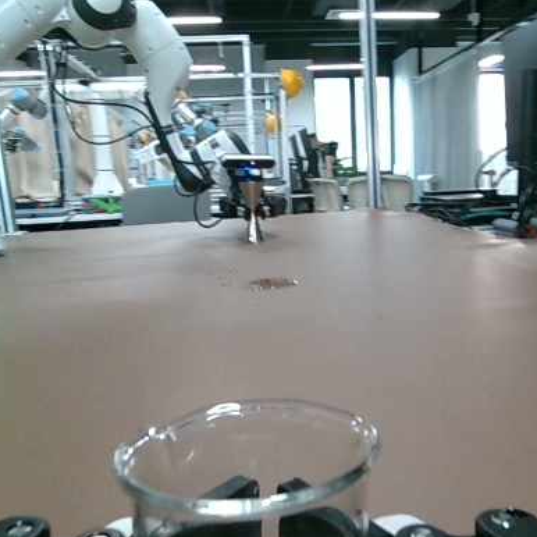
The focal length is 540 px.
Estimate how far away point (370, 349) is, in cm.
38.4
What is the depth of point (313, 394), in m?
0.308
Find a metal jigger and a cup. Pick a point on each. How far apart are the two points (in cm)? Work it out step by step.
Metal jigger: at (251, 189), depth ≈ 108.5 cm
Cup: at (244, 533), depth ≈ 9.9 cm
Difference across the image ≈ 26.5 cm
Depth difference = 108.5 - 9.9 = 98.6 cm
Straight-line distance = sqrt(difference across the image^2 + depth difference^2) = sqrt(26.5^2 + 98.6^2) = 102.1 cm
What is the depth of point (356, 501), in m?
0.107
